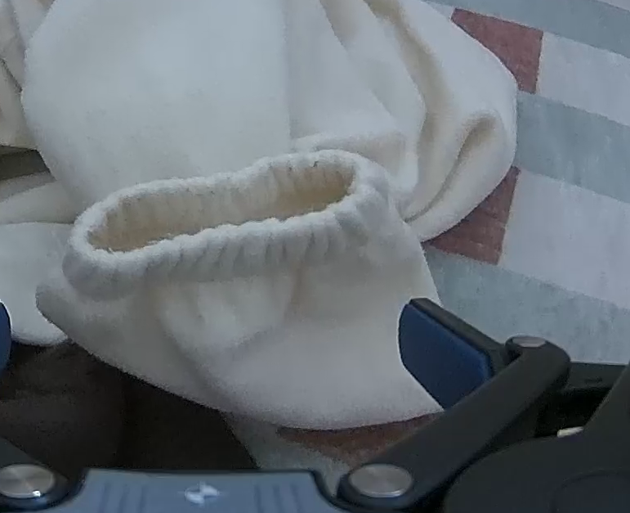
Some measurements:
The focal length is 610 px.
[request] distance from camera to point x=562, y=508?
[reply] It's about 0.062 metres away.
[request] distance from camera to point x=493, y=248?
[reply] It's about 0.324 metres away.
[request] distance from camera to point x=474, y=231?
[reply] It's about 0.330 metres away.
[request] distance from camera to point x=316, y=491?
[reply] It's about 0.066 metres away.
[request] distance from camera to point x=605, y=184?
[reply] It's about 0.354 metres away.
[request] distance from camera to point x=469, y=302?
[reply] It's about 0.304 metres away.
